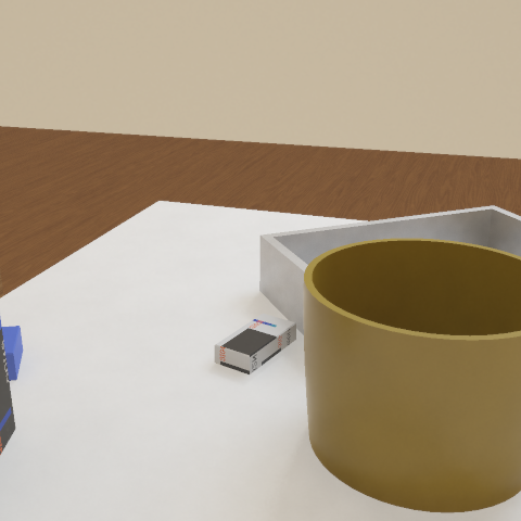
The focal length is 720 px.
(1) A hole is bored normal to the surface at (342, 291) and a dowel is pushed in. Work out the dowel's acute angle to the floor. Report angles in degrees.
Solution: 2 deg
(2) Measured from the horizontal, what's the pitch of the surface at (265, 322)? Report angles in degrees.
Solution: 0 deg
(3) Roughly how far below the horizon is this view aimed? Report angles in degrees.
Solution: 21 deg
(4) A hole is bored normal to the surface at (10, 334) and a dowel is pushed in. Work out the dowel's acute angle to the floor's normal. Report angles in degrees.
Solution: 1 deg
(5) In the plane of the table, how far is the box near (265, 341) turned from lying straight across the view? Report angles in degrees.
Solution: 57 deg
